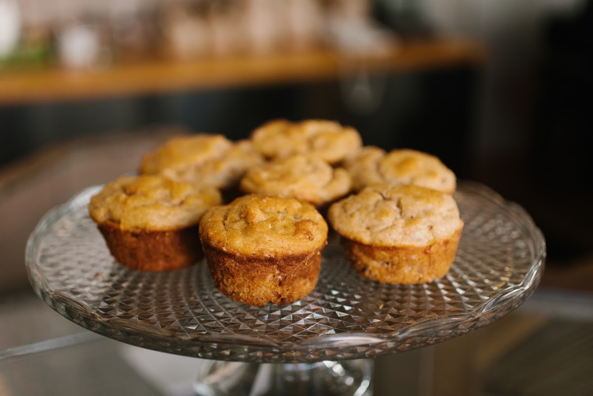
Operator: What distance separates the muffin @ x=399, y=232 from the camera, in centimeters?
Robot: 51 cm.
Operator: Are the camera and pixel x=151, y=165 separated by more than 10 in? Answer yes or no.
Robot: Yes.
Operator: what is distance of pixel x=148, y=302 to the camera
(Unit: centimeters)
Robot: 48 cm.
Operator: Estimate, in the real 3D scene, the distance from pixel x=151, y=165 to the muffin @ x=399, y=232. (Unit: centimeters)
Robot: 17 cm.
